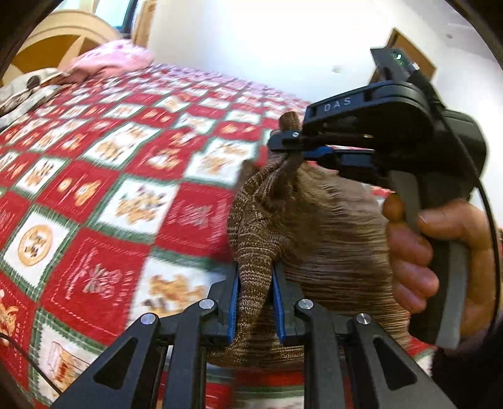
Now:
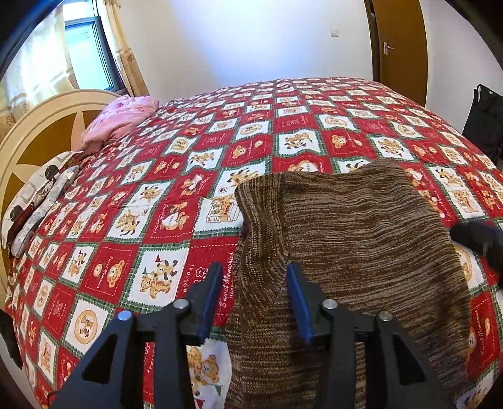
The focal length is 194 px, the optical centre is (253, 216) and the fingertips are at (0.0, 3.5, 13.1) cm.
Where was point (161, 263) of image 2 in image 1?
[145, 193]
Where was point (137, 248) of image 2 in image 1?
[117, 174]
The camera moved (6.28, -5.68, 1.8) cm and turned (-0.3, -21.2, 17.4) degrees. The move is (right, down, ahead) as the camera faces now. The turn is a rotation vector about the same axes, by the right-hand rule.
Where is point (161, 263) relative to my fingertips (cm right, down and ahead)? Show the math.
In image 1: (145, 193)
Lens distortion: large, but it mostly cancels out here
With the camera's turn undone = (145, 193) rotated by (0.3, 21.2, -17.4) degrees = (223, 214)
Disparity in x = 223 − 161 = 62 px
Pixels from centre = 223 − 253 = -30 px
Depth = (focal length × move right − pixels from centre × move ahead) / disparity = (194 × 6.28 − (-30) × 1.8) / 62 = (1218.32 − (-54)) / 62 = 1272.32 / 62 = 20.5 cm
Right of the camera ≈ -10.8 cm
Down from the camera ≈ 5.5 cm
Offset = (right, down, depth) − fingertips = (-10.8, 5.5, 20.5) − (0.0, 3.5, 13.1) = (-10.8, 2.0, 7.4) cm
Between the fingers? no
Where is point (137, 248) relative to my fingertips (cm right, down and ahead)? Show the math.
In image 1: (117, 174)
Lens distortion: too large to triangulate
Depth by eye ≈ 23.3 cm
Right of the camera ≈ -16.2 cm
Down from the camera ≈ 4.4 cm
Offset = (right, down, depth) − fingertips = (-16.2, 4.4, 23.3) − (0.0, 3.5, 13.1) = (-16.2, 0.9, 10.2) cm
Between the fingers? no
